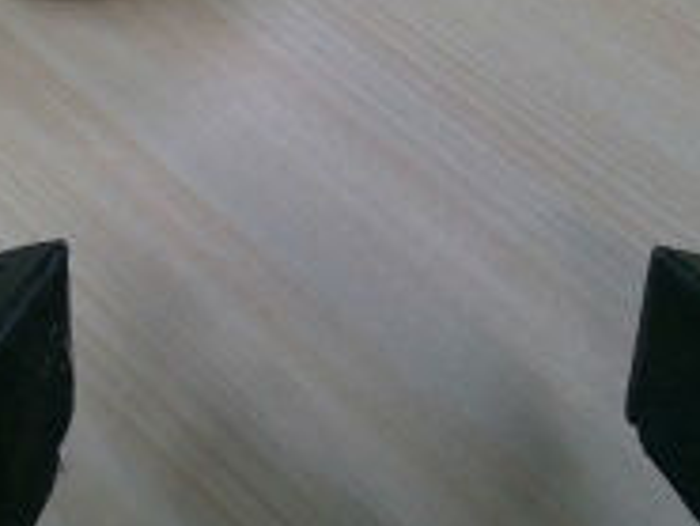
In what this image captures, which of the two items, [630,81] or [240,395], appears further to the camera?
[630,81]

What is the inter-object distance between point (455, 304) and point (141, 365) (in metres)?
0.049

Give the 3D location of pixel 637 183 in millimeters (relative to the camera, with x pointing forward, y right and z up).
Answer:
(140, 47, 13)

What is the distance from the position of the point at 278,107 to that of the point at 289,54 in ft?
0.035

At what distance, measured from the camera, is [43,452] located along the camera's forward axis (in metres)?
0.082

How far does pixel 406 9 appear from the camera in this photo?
14.7cm

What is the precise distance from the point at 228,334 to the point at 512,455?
4.6 cm

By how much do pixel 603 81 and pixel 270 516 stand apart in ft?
0.299

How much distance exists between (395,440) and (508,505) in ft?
0.060

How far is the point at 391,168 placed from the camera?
5.40 inches

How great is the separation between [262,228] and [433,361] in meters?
0.034

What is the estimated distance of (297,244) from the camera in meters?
0.132

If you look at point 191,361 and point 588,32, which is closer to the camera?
point 191,361

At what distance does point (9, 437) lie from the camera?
0.074 meters

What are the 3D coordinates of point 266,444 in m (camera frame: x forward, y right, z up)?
(0.122, -0.013, -0.027)

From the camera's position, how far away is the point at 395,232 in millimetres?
134

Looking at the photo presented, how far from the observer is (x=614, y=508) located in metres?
0.123

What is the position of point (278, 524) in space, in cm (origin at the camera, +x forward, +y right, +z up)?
(11.9, -1.1, -3.7)

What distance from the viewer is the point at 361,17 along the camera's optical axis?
146 mm

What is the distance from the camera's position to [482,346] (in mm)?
129

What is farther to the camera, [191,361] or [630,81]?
[630,81]
